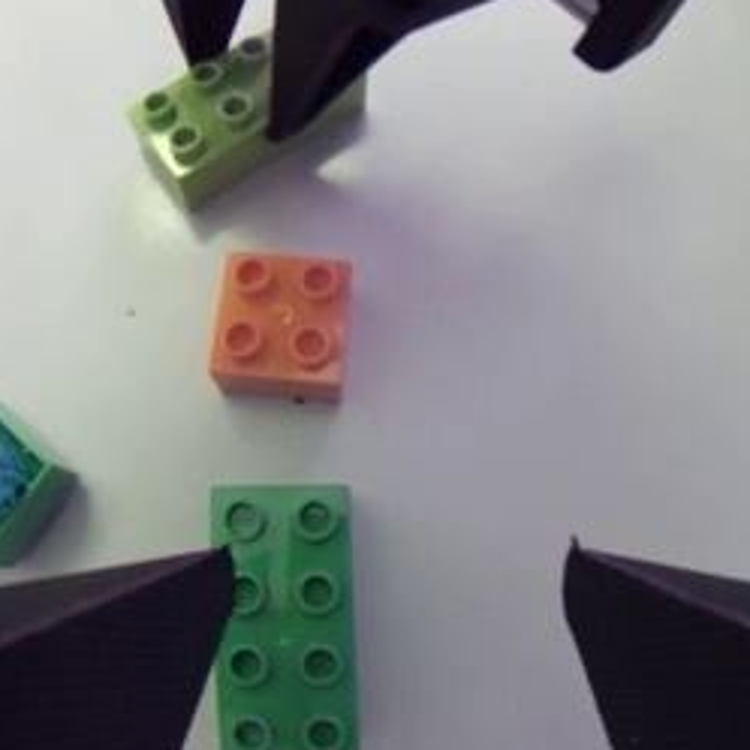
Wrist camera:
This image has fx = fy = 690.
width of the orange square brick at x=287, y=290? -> 3.0 cm
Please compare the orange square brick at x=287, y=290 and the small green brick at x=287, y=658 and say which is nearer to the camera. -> the small green brick
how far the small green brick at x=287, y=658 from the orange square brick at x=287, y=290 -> 8.4 cm
